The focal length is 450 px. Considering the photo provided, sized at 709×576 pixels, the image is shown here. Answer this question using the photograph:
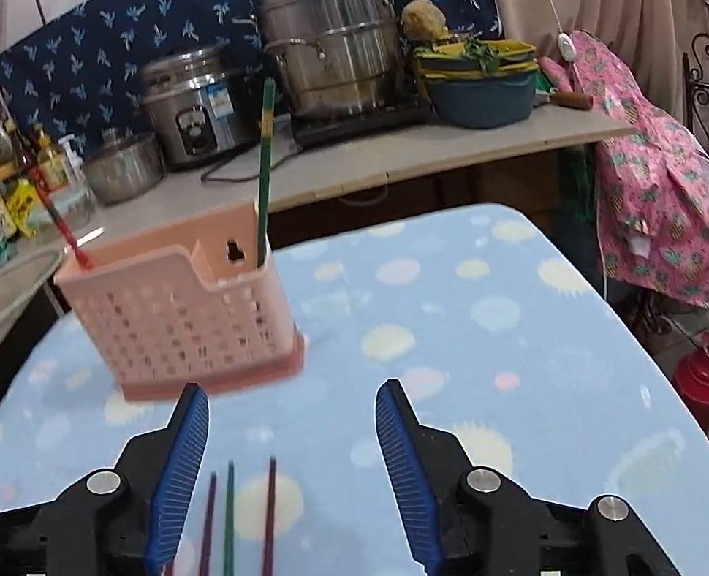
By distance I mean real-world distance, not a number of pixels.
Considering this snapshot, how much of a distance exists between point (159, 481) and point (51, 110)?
1402 mm

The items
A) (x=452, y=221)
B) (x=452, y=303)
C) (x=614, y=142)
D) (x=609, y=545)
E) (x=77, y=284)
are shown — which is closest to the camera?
(x=609, y=545)

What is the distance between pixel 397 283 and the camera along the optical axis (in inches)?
18.87

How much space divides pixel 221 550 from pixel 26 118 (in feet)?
4.488

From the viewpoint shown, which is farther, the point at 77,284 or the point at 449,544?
the point at 77,284

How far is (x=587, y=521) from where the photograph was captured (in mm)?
71

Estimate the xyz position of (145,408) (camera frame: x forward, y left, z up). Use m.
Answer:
(0.387, 0.196, -0.117)

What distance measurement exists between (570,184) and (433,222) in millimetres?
505

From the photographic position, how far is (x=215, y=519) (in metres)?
0.278

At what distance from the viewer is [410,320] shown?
0.422 m

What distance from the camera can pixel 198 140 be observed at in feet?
2.922

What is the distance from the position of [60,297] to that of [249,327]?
1.872 ft

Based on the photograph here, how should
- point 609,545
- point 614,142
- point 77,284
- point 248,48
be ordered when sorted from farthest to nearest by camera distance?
1. point 248,48
2. point 614,142
3. point 77,284
4. point 609,545

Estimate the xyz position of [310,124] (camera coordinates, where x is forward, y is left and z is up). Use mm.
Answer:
(866, 83, 328)

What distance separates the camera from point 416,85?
3.026 feet

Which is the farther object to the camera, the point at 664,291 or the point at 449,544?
the point at 664,291

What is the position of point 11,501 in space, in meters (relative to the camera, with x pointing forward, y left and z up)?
(0.297, 0.312, -0.206)

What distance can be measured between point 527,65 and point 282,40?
0.462m

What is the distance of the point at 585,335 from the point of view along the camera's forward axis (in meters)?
0.351

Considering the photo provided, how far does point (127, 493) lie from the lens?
0.229ft

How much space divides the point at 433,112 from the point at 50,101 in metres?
1.072

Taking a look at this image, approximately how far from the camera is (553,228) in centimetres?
94.7

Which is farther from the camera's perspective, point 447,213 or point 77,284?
point 447,213
